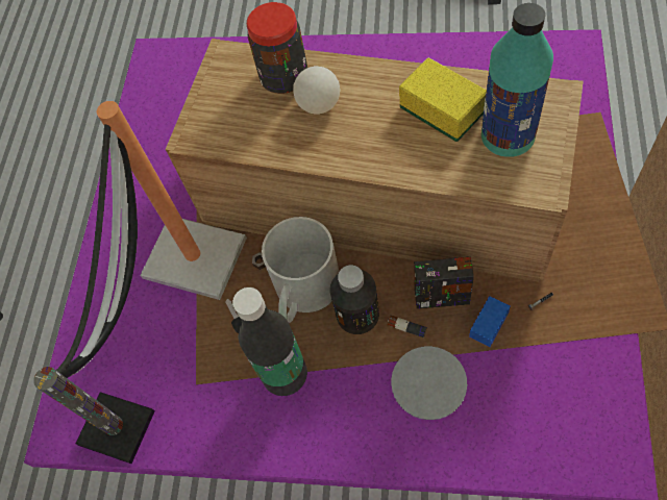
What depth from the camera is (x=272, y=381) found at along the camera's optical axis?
0.882m

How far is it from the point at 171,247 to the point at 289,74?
30.7 cm

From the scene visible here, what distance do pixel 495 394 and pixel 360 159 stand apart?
33.3 centimetres

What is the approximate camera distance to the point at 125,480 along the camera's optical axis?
1703 millimetres

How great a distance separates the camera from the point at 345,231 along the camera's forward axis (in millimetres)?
979

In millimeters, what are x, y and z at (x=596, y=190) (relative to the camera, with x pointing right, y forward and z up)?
(366, 1026, 83)

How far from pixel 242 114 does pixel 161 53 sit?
1.283 ft

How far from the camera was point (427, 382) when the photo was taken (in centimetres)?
91.9

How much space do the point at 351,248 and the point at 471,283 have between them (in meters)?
0.187

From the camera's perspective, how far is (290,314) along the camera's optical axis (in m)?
0.952

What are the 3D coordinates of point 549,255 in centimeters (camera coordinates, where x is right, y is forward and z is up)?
(26.7, 91.0, -0.7)

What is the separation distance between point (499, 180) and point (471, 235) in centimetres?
9.3

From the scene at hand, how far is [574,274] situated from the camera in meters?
0.970

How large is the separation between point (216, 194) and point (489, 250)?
363 millimetres

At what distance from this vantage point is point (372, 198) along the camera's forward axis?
34.86 inches

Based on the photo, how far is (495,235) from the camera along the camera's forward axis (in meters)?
0.893

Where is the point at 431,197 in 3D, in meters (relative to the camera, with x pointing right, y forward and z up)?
(0.114, 0.851, 0.061)

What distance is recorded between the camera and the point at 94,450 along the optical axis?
2.998 ft
